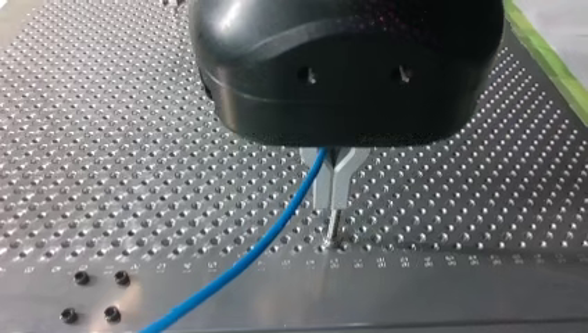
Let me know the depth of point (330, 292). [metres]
0.331 m
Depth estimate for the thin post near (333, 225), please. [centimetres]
35.1 cm
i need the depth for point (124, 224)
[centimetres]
37.0 cm
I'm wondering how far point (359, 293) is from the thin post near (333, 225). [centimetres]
5.8 cm
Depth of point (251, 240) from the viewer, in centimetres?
36.1 cm
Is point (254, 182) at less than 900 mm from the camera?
Yes
